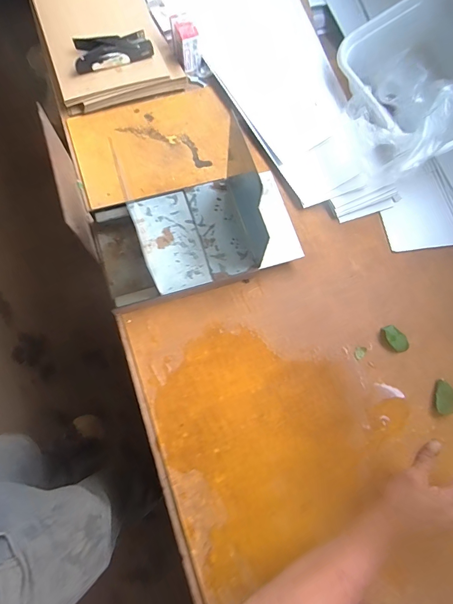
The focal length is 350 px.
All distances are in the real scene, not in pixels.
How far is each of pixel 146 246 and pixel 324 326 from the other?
324 millimetres

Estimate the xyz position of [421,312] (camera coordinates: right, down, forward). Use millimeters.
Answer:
(326, 17, 578)

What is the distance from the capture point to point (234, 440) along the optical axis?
51.7cm

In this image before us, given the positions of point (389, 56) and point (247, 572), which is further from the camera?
point (389, 56)

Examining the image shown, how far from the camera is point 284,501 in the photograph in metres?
0.494

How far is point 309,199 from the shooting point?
63.0cm

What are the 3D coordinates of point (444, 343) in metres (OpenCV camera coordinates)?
(0.355, 0.067, 0.563)

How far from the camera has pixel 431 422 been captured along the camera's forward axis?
1.731ft

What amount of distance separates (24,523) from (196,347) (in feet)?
1.100

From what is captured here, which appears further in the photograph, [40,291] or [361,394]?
[40,291]

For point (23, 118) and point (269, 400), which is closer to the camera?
point (269, 400)

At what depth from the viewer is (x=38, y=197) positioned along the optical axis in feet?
4.703

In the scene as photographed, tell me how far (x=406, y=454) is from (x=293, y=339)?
0.237 meters

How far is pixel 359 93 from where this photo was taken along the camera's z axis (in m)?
0.631

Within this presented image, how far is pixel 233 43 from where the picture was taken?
0.793 metres

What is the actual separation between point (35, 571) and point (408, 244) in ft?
2.438

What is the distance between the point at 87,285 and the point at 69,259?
0.438ft

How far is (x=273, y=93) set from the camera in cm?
70.7

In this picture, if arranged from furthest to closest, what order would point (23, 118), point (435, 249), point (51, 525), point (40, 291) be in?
point (23, 118) → point (40, 291) → point (435, 249) → point (51, 525)

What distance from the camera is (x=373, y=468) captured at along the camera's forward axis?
50.7cm

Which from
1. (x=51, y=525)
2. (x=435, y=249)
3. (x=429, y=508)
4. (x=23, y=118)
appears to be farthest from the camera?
(x=23, y=118)

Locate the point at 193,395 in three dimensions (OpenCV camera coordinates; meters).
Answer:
(-0.051, 0.144, 0.533)

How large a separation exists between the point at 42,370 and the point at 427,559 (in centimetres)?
119.8
